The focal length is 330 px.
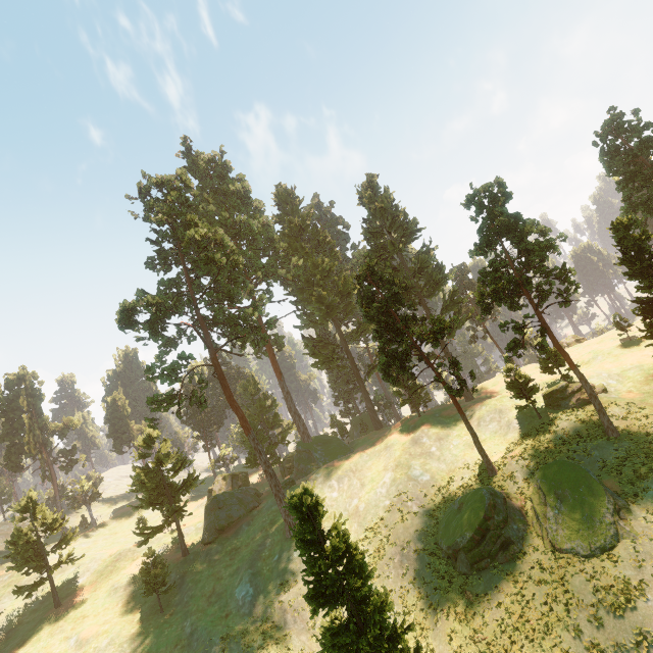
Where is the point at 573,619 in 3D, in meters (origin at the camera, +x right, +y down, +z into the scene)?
(14.09, 16.71, 18.59)

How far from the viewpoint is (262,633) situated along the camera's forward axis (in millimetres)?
28391

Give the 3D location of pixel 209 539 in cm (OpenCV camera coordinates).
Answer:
(-1477, 2690, 4128)

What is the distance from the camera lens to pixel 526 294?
29047 mm

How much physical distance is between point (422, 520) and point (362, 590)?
17937 mm

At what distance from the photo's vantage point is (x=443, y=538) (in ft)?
89.5

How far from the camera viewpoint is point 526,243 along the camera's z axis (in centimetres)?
3031

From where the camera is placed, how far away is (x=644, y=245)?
951 inches

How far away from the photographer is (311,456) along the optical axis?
2015 inches

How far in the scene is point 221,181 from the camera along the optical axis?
57.8 m

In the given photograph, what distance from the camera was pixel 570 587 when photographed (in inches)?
781

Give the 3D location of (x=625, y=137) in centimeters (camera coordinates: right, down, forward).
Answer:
(3345, -2114, 3647)

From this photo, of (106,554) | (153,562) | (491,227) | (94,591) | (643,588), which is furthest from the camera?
(106,554)

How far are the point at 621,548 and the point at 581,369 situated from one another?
81.3 ft

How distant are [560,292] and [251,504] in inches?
1770

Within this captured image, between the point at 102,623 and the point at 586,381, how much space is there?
172 feet

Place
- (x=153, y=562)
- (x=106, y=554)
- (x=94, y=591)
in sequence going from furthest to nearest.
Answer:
(x=106, y=554) > (x=94, y=591) > (x=153, y=562)

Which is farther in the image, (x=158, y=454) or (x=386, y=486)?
(x=158, y=454)

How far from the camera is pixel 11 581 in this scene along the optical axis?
46.8 metres

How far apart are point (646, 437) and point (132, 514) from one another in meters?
80.8

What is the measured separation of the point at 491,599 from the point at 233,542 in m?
29.9

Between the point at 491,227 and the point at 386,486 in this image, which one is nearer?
the point at 491,227

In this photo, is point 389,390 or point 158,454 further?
point 389,390
